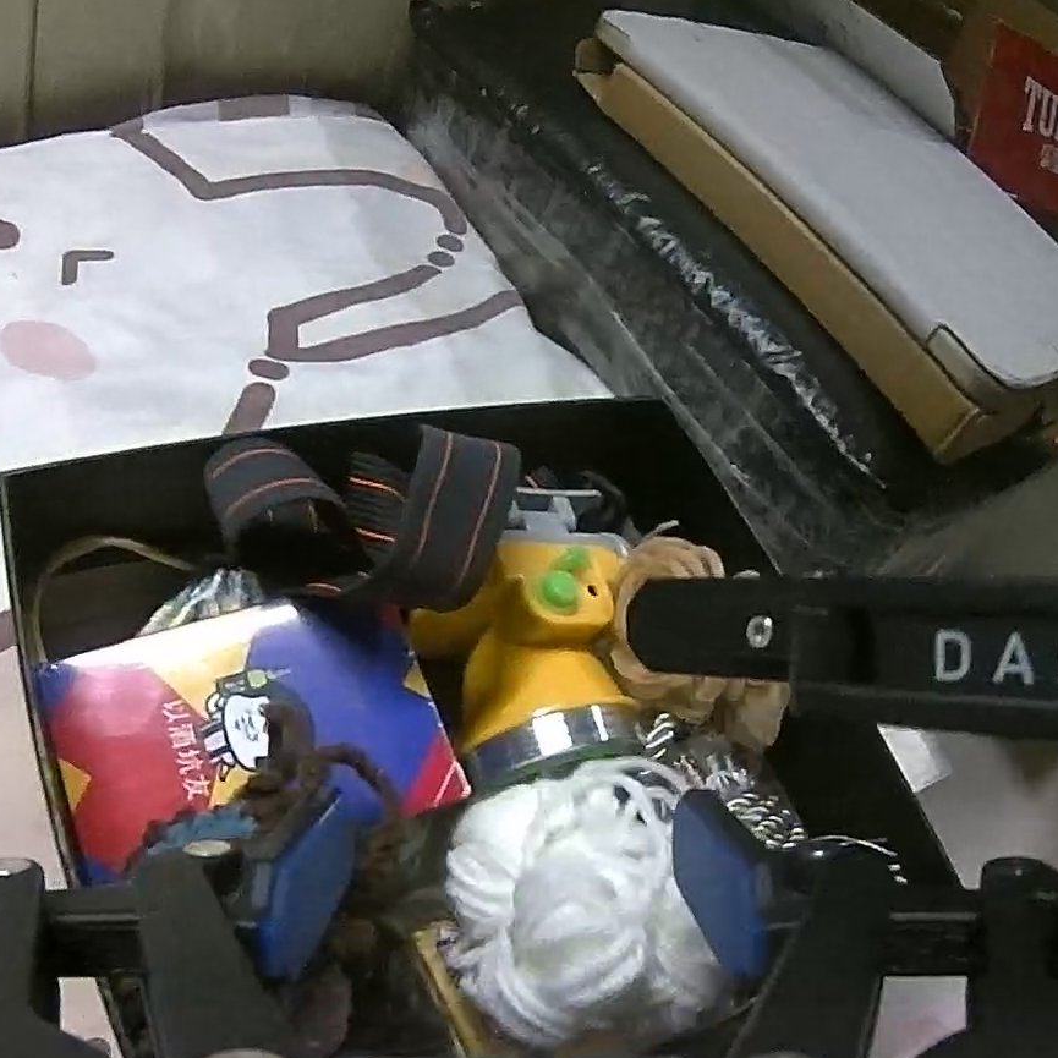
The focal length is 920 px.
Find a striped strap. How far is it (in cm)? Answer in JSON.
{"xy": [409, 540], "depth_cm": 19.2}
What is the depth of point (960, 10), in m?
0.586
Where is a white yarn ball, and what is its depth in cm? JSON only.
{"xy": [579, 932], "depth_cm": 17.4}
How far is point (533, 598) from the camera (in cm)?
23.0
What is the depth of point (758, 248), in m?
0.327
